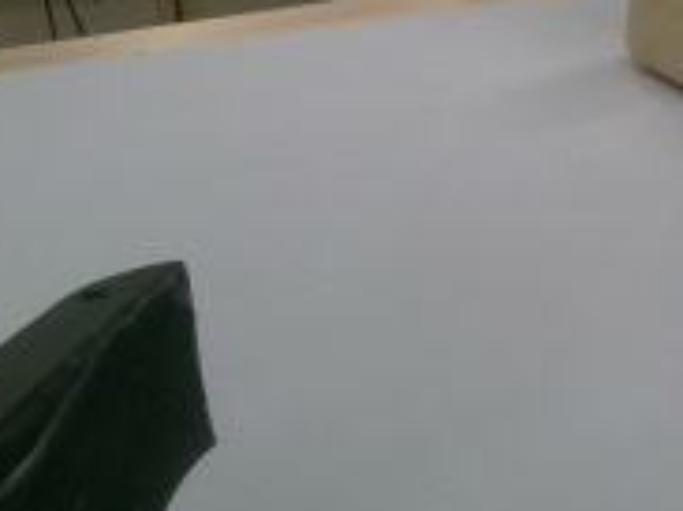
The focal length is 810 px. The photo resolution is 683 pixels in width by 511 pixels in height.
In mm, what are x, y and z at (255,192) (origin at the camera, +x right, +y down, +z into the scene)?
(-30, -24, 310)

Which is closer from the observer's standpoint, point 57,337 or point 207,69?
point 57,337

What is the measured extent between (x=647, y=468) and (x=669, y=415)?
21 mm

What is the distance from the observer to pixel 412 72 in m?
0.40

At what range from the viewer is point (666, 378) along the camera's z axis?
219mm

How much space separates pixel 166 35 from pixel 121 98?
132 millimetres

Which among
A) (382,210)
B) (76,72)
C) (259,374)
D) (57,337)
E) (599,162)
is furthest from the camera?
(76,72)

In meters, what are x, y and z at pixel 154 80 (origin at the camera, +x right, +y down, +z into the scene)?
(-0.084, -0.082, 0.395)

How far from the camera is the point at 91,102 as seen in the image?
14.83 inches

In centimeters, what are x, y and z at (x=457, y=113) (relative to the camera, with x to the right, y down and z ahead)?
(5.2, -6.4, 35.9)

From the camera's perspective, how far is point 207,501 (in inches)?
7.81

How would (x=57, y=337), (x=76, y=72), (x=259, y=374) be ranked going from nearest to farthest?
(x=57, y=337), (x=259, y=374), (x=76, y=72)

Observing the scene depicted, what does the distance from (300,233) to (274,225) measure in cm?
1.1

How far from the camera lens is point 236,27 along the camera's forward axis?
1.635 feet

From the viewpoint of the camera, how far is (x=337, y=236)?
0.28 metres

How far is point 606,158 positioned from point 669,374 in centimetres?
12.7

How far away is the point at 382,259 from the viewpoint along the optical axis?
0.895ft

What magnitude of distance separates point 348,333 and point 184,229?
3.16 inches

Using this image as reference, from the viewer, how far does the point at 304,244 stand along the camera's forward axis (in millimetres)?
282

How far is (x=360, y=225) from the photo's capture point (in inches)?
11.42

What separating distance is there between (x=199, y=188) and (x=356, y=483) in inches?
5.96

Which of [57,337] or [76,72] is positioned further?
[76,72]

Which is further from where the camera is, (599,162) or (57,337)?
(599,162)
